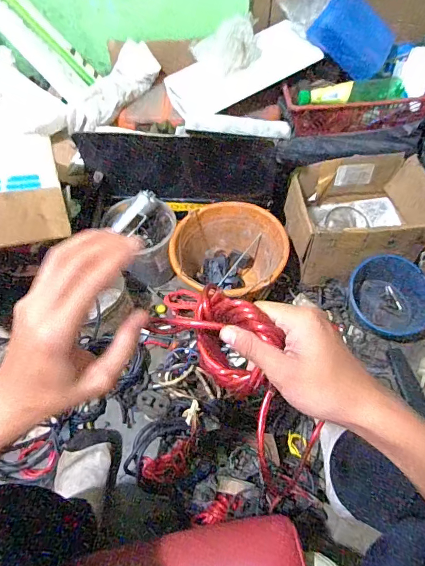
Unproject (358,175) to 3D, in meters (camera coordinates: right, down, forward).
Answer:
(0.353, -0.261, 0.932)

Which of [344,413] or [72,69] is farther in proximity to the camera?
[72,69]

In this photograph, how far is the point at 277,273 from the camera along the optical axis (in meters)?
0.80

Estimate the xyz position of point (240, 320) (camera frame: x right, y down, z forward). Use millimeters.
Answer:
(22, 31, 308)

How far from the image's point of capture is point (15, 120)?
92.2 centimetres

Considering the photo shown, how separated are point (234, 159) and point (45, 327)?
0.74m

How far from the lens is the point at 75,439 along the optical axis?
72.5 cm

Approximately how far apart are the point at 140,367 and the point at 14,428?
1.893 feet

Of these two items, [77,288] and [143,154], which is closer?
[77,288]

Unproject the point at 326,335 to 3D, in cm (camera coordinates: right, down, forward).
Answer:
(8.5, 3.9, 28.5)

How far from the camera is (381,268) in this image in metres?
0.89

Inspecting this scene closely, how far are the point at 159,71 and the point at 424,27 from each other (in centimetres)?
67.0

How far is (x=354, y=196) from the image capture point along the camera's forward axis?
0.99 metres

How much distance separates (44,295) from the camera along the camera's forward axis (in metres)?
0.26

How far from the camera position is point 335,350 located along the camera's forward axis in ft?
0.92

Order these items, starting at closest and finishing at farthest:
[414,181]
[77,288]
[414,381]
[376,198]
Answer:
[77,288], [414,381], [414,181], [376,198]

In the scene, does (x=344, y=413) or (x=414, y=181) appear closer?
(x=344, y=413)

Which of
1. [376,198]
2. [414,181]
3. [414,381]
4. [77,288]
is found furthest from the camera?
[376,198]

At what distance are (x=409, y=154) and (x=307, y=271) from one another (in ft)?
1.21

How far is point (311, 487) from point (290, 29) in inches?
39.33

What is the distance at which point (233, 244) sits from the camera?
98.3 centimetres

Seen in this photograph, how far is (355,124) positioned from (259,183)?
0.26 meters

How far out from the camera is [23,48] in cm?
86.1
